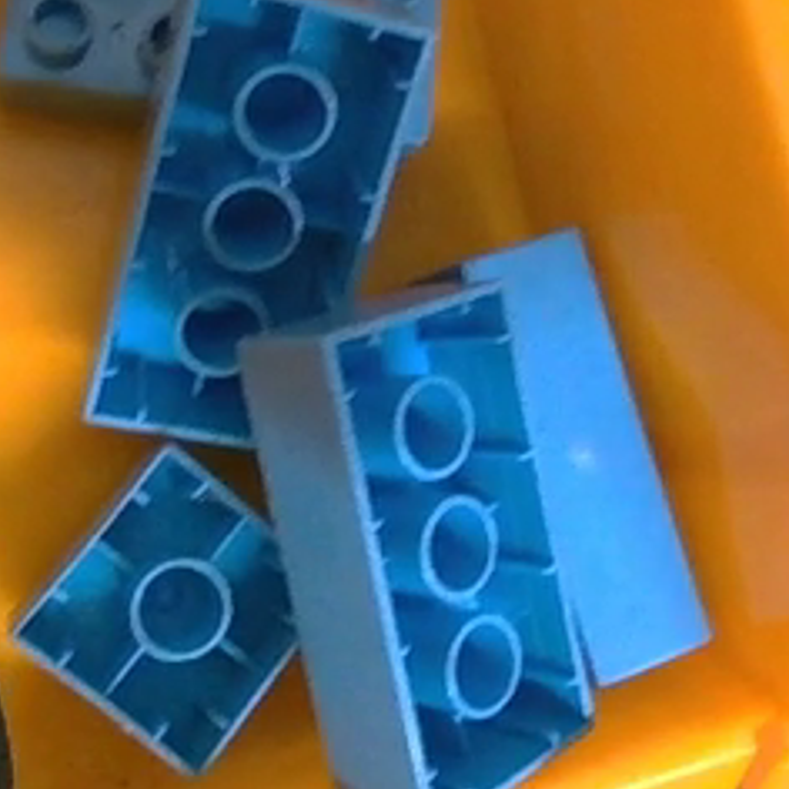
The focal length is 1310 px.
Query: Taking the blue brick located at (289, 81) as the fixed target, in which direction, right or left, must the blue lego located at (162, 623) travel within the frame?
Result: Right.
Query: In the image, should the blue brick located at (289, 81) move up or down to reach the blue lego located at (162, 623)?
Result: Down.
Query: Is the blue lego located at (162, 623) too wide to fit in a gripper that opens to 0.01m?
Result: Yes.
